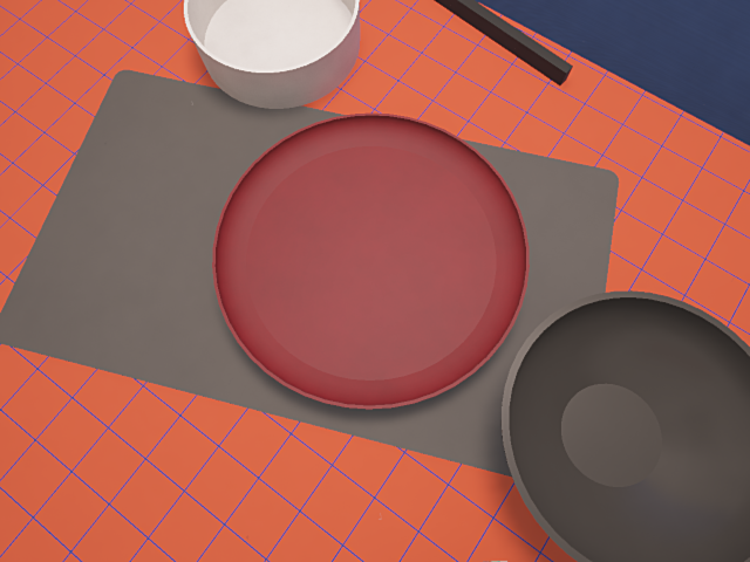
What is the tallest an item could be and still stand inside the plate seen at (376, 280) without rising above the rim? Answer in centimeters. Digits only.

1.4

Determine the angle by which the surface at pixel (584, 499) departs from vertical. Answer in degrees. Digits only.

53

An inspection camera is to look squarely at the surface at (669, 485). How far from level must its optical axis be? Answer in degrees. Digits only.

55

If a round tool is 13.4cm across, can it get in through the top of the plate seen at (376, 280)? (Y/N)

Y.

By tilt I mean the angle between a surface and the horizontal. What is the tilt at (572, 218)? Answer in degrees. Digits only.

0

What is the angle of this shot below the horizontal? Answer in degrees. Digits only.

72

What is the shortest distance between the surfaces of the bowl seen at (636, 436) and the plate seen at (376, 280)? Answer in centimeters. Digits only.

2.2

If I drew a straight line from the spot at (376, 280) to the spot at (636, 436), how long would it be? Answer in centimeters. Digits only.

19.9

